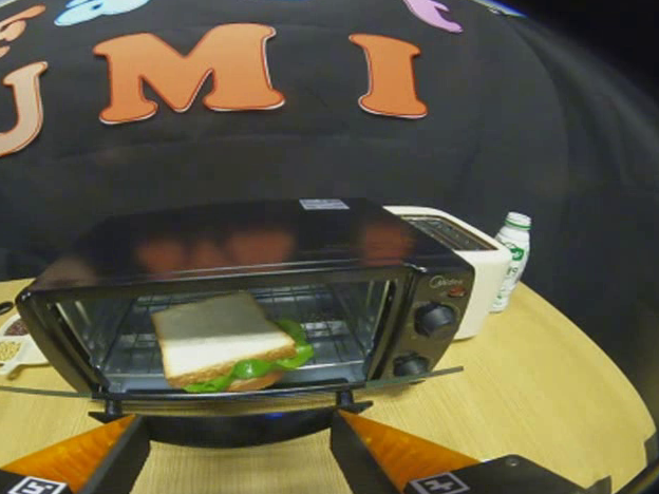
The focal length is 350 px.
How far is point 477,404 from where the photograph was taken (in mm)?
367

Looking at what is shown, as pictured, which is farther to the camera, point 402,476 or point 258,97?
point 258,97

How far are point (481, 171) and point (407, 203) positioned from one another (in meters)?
0.253

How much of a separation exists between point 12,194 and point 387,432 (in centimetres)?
98.5

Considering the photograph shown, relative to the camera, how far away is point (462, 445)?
0.998 feet

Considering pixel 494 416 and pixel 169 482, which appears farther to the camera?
pixel 494 416

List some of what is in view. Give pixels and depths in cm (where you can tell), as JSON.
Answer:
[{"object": "round wooden table", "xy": [538, 406]}, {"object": "dark door handle", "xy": [231, 430]}, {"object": "small white bottle", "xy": [514, 253]}, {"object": "small white dish", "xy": [10, 348], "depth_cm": 36.4}, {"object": "black toaster oven", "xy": [242, 248], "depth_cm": 28.3}]

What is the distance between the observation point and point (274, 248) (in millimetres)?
285

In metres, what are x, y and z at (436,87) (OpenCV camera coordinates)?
(0.289, -0.456, 0.738)

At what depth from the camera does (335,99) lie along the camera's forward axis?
2.335 ft

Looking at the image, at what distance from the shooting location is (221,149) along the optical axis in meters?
0.711

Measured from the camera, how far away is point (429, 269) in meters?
0.261

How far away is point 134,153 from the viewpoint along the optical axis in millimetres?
663

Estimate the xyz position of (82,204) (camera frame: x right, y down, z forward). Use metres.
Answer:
(-0.579, -0.147, 0.680)

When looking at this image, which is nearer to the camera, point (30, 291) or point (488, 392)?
point (30, 291)

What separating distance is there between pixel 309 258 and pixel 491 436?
1.053 feet

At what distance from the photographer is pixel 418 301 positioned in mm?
273

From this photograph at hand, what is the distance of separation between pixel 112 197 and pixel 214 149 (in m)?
0.279
